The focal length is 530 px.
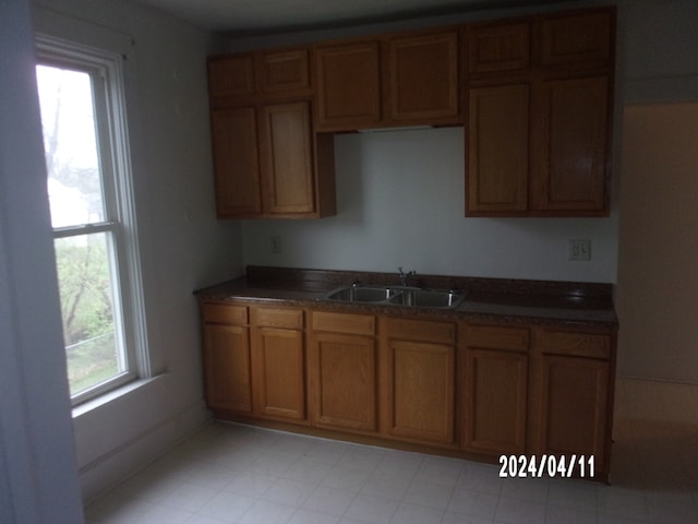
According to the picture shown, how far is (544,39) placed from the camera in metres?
2.69

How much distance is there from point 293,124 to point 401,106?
0.70 m

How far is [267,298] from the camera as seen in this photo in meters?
3.23

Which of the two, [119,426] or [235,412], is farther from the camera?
[235,412]

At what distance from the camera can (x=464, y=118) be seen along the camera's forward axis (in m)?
2.89

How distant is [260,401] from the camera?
334 cm

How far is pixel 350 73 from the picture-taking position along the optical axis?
10.1 ft

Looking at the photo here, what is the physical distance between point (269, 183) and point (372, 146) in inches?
27.6

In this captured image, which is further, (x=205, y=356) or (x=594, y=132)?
(x=205, y=356)

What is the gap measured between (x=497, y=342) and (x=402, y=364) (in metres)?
0.54

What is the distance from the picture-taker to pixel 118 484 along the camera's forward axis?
282 centimetres

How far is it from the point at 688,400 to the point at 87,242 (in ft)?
12.8

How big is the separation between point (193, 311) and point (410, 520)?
1.82 m

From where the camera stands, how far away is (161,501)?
266cm

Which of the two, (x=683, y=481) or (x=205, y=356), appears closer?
(x=683, y=481)

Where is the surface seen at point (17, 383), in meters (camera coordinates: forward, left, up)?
(0.53, 0.33, -0.12)

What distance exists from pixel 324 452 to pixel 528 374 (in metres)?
1.25

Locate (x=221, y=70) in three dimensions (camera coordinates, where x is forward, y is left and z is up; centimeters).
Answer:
(341, 81, 122)

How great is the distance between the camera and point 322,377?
10.4 feet

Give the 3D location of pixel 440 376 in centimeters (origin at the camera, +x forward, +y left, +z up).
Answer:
(288, -49, -62)

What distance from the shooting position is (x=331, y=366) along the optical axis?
10.3 ft
